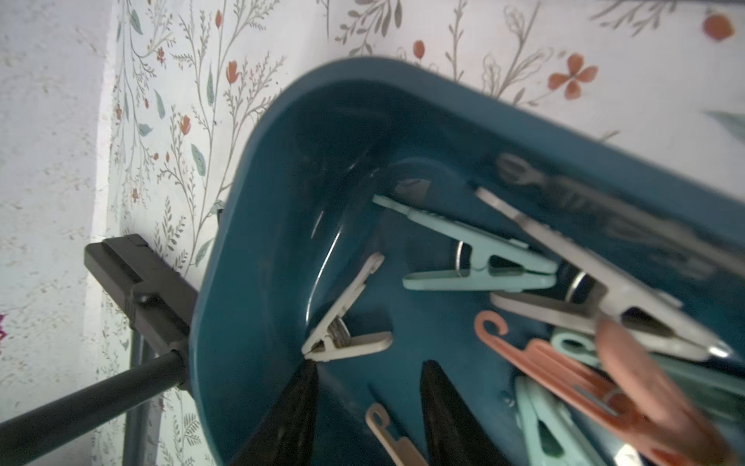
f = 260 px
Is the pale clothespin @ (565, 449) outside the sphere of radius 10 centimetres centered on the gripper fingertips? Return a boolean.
false
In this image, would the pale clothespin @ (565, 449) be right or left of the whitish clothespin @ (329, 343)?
right
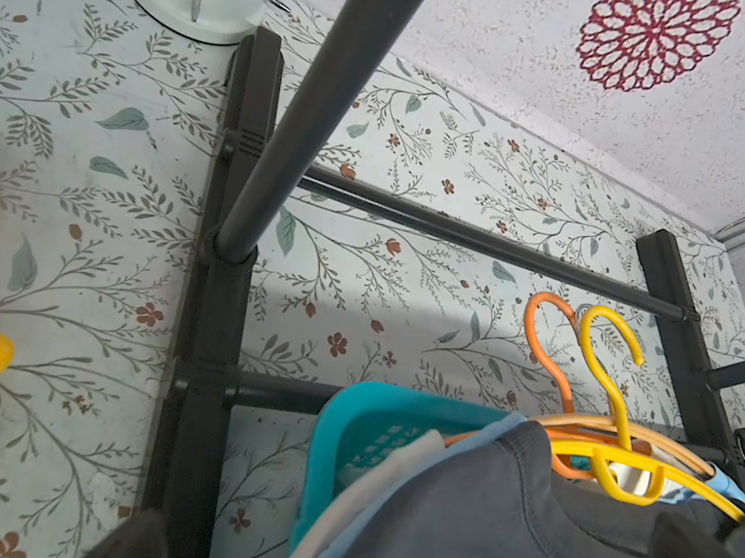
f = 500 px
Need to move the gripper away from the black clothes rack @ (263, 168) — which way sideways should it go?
right
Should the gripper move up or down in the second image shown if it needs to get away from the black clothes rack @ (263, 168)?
down
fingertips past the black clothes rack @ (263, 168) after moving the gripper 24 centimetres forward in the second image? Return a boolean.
true
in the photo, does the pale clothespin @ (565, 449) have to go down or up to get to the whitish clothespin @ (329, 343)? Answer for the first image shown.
up
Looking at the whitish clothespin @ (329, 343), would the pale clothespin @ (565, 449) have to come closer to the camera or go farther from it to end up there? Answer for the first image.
farther
